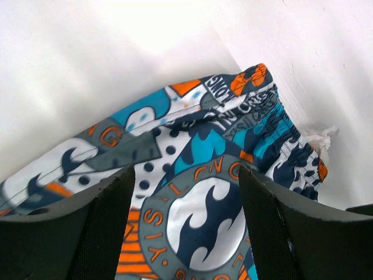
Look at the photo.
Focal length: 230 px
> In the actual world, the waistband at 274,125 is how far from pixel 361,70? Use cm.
18.5 cm.
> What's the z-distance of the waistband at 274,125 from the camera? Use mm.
243 mm.
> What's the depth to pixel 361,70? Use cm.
31.3 cm.
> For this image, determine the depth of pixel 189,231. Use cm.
24.7 cm.
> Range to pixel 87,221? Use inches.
3.2 in.
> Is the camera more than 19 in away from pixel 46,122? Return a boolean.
False
